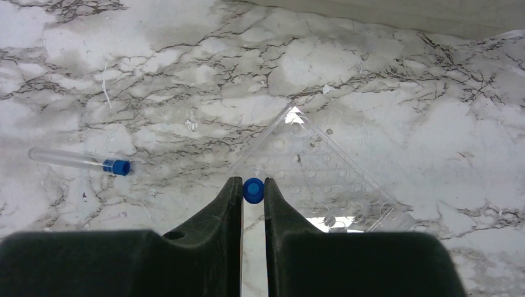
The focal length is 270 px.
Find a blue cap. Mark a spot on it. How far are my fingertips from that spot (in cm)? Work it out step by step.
Where the fingertips would meet: at (254, 184), depth ≈ 14.9 cm
Blue cap: at (254, 185), depth ≈ 14.2 cm
Forward = object depth - fingertip depth = 14.2 - 14.9 = -0.7 cm
Right of the fingertips ≈ 0.0 cm
Down from the fingertips ≈ 0.0 cm
Straight-line distance = sqrt(forward^2 + right^2 + down^2) = sqrt((-0.7)^2 + 0.0^2 + 0.0^2) = 0.7 cm
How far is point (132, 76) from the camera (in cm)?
23.4
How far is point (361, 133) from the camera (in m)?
0.235
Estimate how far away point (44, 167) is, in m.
0.235
